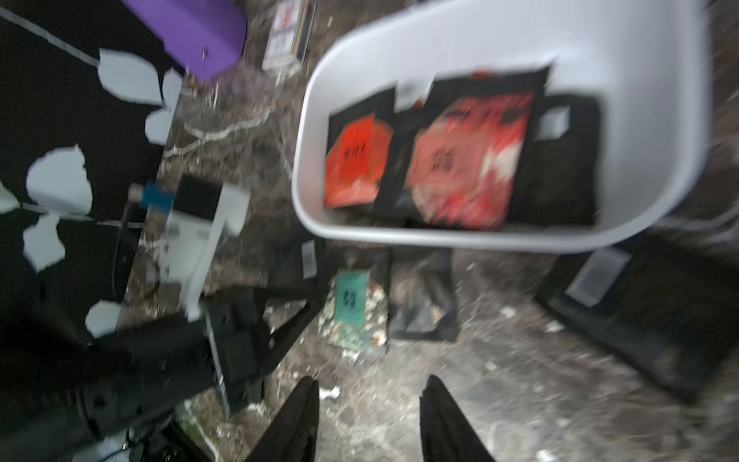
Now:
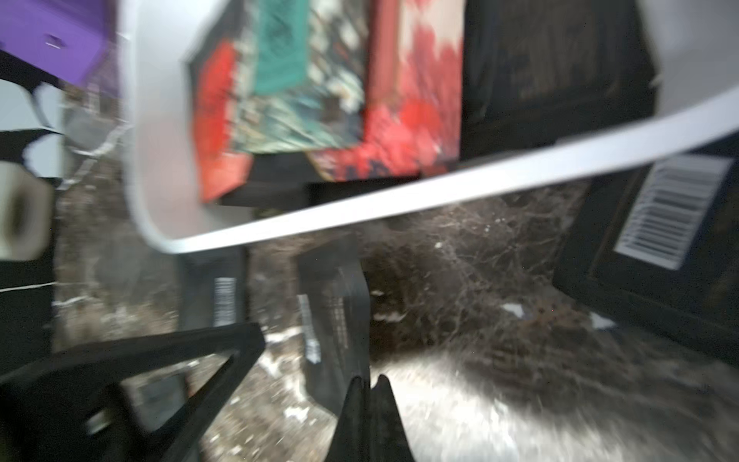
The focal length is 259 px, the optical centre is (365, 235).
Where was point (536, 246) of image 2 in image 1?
[528, 280]
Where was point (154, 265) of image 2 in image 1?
[244, 234]
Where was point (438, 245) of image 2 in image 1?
[469, 266]
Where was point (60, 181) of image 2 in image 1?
[167, 149]
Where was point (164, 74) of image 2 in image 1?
[318, 120]
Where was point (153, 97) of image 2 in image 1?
[310, 133]
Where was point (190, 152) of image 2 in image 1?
[321, 170]
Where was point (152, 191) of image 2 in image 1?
[302, 191]
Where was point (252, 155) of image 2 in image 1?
[377, 189]
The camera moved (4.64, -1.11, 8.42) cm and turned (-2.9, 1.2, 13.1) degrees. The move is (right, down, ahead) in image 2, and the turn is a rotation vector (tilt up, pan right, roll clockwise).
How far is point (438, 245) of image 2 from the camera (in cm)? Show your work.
Same point in image 1: (469, 266)
Lens distortion: small
With the camera's turn undone = (469, 266) rotated by (2.9, -1.2, -13.1) degrees = (465, 229)
Shift in x = 465 - 438 = 27 px
Pixels from centre = 465 - 365 = 100 px
Depth = (focal length · move right - pixels from centre · move ahead) / shift = (259 · 4.64 - 100 · 8.42) / 27 = (1201.76 - 842) / 27 = 359.76 / 27 = 13.3 cm
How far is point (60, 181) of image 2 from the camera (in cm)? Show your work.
Same point in image 1: (167, 149)
Lens distortion: small
With the camera's turn undone = (167, 149) rotated by (2.9, -1.2, -13.1) degrees = (139, 182)
Shift in x = 139 - 60 = 79 px
Pixels from centre = 139 - 365 = -226 px
Depth = (focal length · move right - pixels from centre · move ahead) / shift = (259 · 4.64 - (-226) · 8.42) / 79 = (1201.76 - (-1902.92)) / 79 = 3104.68 / 79 = 39.3 cm
